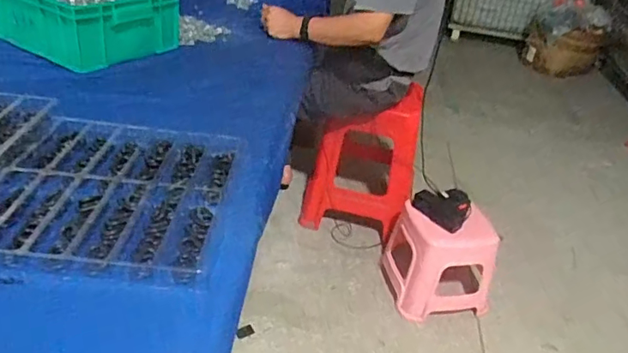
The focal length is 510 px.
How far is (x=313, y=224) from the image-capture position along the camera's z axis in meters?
1.886

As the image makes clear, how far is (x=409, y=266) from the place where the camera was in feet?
5.165

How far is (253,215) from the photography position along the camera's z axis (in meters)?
0.748

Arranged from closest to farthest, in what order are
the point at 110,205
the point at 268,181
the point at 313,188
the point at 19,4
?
the point at 110,205, the point at 268,181, the point at 19,4, the point at 313,188

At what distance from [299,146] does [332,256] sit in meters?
0.533

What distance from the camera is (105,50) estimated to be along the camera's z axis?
1.142 meters

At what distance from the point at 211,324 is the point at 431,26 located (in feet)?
4.196

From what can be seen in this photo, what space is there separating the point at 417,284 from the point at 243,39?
893 millimetres

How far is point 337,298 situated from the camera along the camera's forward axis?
166.2cm

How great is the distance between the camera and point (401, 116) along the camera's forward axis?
1.723 metres

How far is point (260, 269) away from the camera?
1700 mm

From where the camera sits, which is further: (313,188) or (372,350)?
(313,188)

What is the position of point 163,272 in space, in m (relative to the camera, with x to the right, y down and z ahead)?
(-0.183, 0.117, 0.624)

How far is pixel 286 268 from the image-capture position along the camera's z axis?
1.735 m

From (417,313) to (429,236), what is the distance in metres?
0.248

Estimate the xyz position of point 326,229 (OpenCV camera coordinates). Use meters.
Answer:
(0.046, 0.196, 1.900)

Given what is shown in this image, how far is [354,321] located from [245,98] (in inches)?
32.31

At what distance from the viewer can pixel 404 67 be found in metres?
1.586

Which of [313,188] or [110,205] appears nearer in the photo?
[110,205]

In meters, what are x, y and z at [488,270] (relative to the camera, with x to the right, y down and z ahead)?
(0.554, 0.298, 1.628)

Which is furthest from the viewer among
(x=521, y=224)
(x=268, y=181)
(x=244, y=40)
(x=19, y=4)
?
(x=521, y=224)

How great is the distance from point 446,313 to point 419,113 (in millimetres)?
659

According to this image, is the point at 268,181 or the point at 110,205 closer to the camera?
the point at 110,205
